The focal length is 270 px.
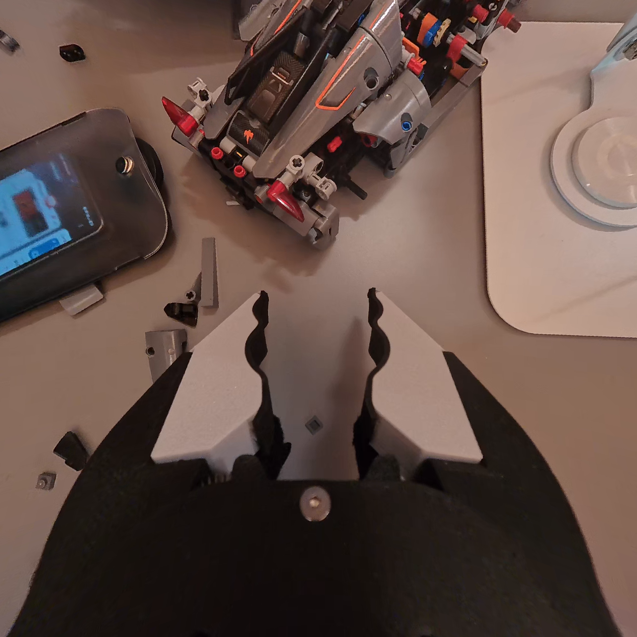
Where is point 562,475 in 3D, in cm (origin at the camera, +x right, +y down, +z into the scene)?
(14.8, 9.5, 16.2)

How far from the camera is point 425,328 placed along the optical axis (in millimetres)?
174

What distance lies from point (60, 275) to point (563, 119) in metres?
0.350

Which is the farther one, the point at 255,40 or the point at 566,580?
the point at 255,40

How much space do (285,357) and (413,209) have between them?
0.133m

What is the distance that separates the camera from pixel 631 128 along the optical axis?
0.175 m

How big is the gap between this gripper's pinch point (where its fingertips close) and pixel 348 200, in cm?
7.7

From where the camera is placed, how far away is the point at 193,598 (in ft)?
0.128

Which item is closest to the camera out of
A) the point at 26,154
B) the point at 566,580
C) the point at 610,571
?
the point at 566,580

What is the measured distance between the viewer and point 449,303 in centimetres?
17.6

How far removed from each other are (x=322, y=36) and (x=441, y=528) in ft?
0.637

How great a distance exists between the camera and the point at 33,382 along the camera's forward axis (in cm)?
17.2

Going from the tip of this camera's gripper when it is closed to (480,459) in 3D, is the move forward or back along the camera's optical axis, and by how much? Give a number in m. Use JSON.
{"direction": "back", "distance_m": 0.092}

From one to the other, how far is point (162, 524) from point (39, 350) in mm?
202

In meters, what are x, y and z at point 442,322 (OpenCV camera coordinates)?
(0.081, 0.003, 0.175)

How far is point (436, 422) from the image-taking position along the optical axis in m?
0.068

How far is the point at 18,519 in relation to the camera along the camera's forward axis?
0.162 meters

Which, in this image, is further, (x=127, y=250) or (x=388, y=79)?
(x=127, y=250)

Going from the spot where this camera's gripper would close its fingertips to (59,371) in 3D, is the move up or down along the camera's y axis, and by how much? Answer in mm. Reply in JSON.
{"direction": "down", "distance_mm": 49}

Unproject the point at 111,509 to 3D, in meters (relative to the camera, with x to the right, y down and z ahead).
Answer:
(-0.040, 0.037, 0.052)

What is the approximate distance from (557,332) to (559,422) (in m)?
0.055

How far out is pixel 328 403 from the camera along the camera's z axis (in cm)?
16.9

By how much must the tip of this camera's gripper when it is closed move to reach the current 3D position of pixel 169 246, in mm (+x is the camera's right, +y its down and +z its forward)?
(-103, -34, 31)

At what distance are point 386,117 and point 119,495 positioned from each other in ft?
0.600

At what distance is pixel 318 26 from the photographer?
0.131 m

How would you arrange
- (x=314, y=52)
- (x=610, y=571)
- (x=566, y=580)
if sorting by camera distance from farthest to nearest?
(x=610, y=571), (x=314, y=52), (x=566, y=580)
